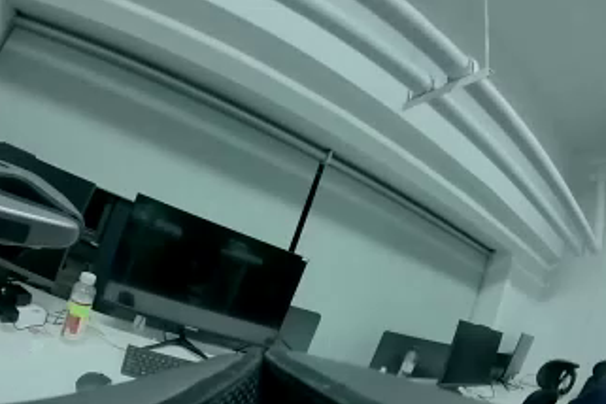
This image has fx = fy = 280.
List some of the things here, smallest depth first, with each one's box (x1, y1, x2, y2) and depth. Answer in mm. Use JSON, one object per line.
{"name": "black keyboard", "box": [121, 345, 196, 378], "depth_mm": 705}
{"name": "black computer monitor", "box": [102, 194, 306, 344], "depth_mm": 849}
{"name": "black computer monitor", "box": [278, 306, 321, 353], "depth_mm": 1147}
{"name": "black computer monitor", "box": [442, 321, 502, 385], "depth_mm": 1160}
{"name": "black computer monitor", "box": [370, 330, 449, 379], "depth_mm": 1444}

